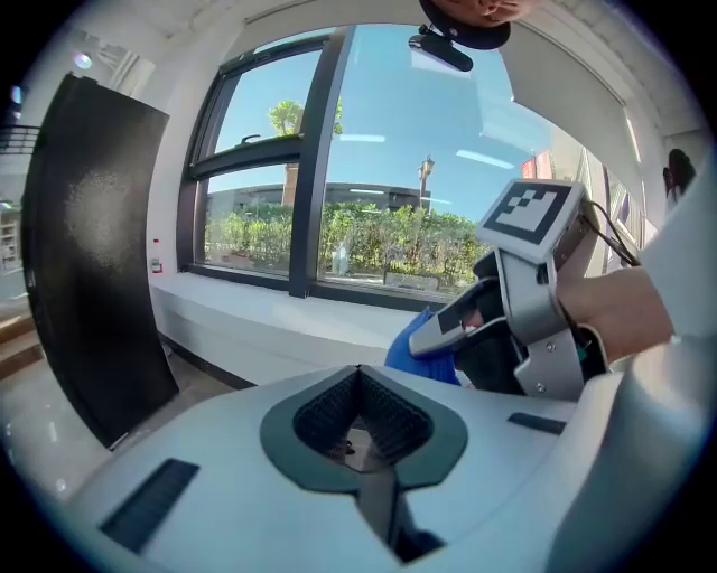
Along the camera's viewing axis, the spot at <267, 362> is 494 mm out.
As for the spot at <463, 317> and the spot at <238, 238>, the farther away is the spot at <238, 238>.
When the spot at <236, 186> and the spot at <340, 130> are compared by distance to the camera, the closer is the spot at <340, 130>.
